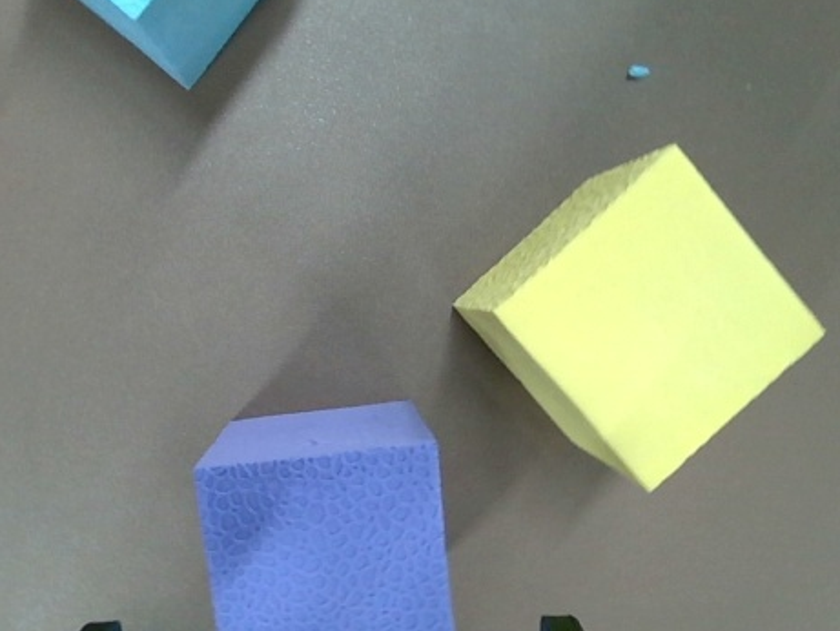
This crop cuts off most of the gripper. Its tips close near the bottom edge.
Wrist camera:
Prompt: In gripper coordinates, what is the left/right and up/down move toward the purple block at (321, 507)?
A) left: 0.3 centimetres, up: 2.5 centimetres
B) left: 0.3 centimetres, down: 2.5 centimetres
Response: A)

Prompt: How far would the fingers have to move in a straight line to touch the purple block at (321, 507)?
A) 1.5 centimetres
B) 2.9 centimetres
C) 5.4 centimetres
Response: B)

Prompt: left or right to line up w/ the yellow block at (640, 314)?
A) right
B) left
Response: A)

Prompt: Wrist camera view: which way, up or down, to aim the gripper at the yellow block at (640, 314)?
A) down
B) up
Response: B)

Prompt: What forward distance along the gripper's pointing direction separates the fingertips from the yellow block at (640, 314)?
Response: 1.4 centimetres

